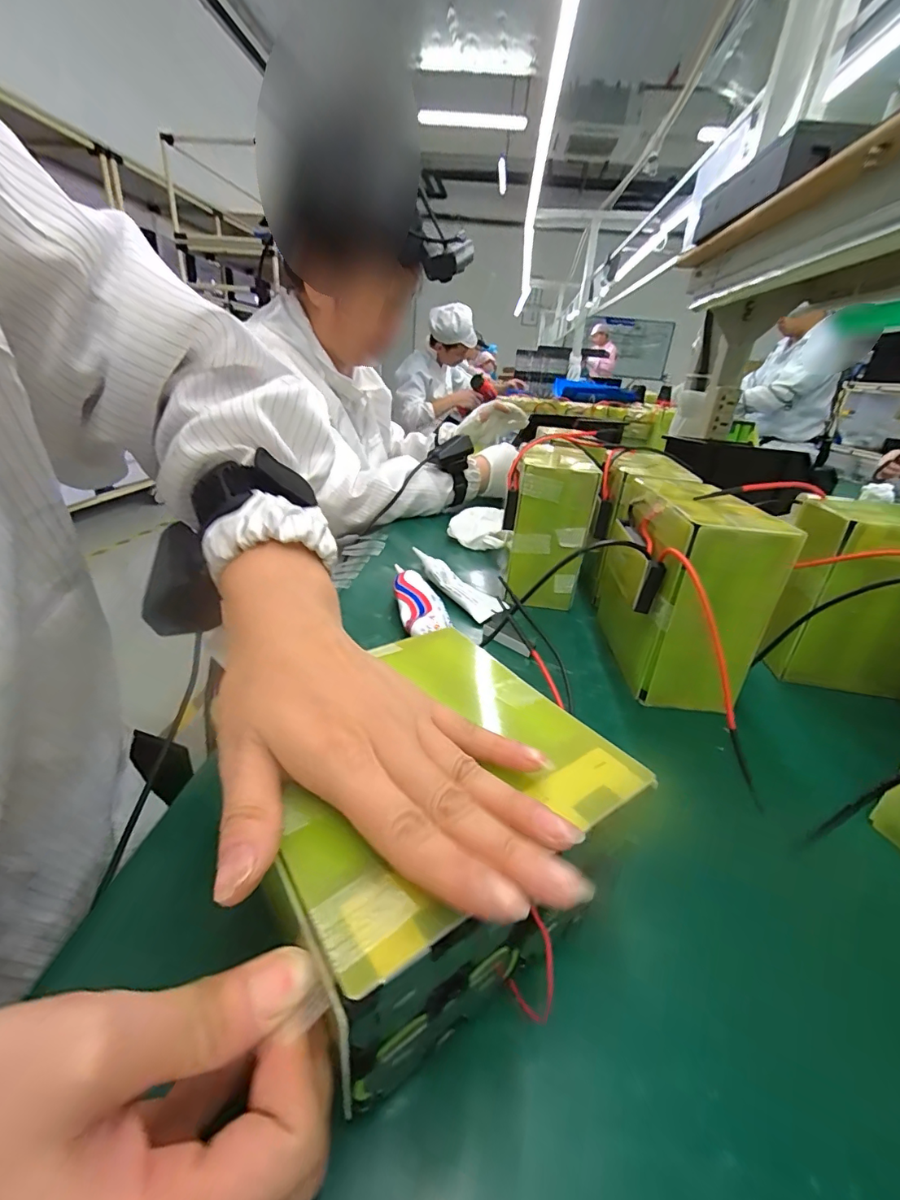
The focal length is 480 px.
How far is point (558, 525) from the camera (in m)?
0.47
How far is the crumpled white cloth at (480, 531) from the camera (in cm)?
67.0
